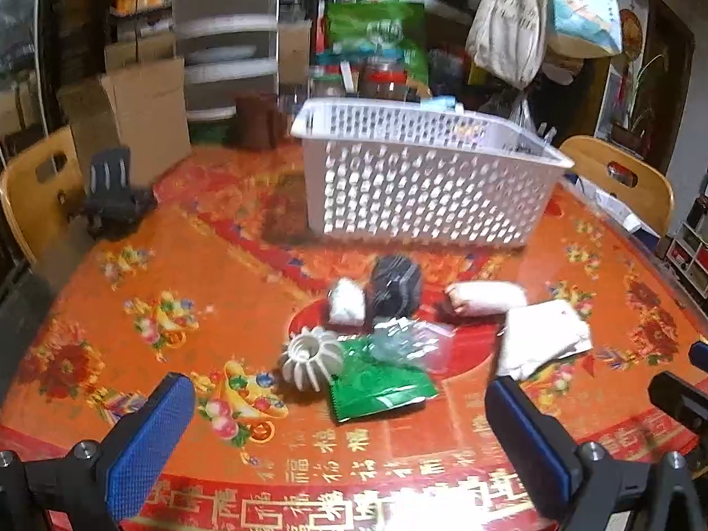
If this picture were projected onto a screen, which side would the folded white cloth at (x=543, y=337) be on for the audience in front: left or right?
right
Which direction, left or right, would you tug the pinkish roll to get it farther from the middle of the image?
right
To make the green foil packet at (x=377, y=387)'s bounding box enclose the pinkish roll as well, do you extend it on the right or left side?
right
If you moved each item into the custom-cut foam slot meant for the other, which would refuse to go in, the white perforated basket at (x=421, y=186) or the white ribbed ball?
the white perforated basket
